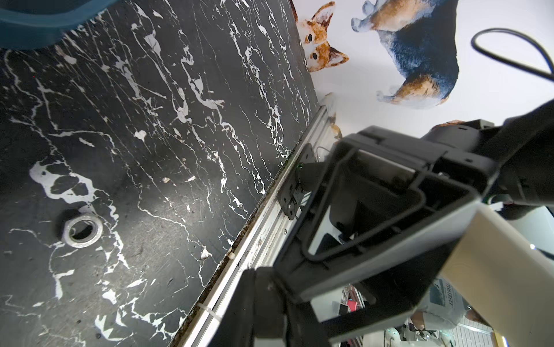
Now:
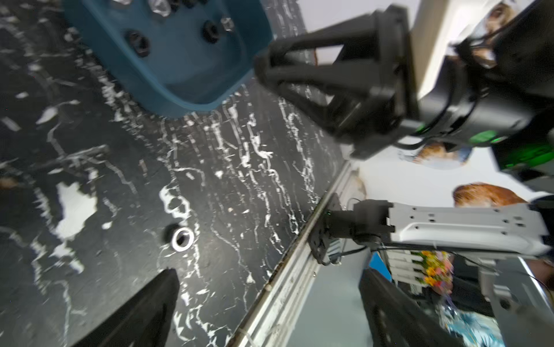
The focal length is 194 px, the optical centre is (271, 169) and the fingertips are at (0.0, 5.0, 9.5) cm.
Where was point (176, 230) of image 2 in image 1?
[70, 222]
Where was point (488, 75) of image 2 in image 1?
out of view
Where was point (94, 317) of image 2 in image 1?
out of view
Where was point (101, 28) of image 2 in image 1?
out of view
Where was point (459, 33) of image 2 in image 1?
out of view
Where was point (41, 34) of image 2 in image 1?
out of view
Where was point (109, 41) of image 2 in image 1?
out of view
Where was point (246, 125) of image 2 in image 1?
[178, 63]
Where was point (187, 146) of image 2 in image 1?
[71, 97]
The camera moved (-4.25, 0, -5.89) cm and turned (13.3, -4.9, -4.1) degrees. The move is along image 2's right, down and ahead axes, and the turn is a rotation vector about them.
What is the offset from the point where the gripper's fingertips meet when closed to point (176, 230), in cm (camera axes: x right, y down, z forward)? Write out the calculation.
Match in image 1: (70, 222)
Lens distortion: small
Corrected for the turn = (70, 222) rotated by (-13.3, 4.9, 4.1) degrees = (83, 253)
Parallax in x = 83 - 176 = -93 px
Pixels from centre = 83 - 271 = -188 px
Depth = (focal length * move right - pixels from centre * move ahead) / parallax = (194 * (-4.25) - (-188) * (-5.89)) / (-93) = (-824.5 - 1107.32) / (-93) = -1931.82 / (-93) = 20.8 cm
Right of the camera: about -10.1 cm
Down from the camera: about 6.1 cm
Offset = (right, down, depth) - fingertips = (-10.1, 6.1, 20.8) - (0.0, 5.0, 9.5) = (-10.1, 1.1, 11.3) cm
Would closing now pinch that exact spot? no
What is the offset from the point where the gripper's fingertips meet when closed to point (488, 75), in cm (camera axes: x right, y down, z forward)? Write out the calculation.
Match in image 1: out of view, so can't triangulate
Depth by eye: about 15.6 cm
Right of the camera: about 17.5 cm
Down from the camera: about -7.1 cm
Offset = (right, down, depth) - fingertips = (17.5, -7.1, 15.6) - (0.0, 5.0, 9.5) = (17.5, -12.1, 6.1) cm
Would closing now pinch that exact spot? no
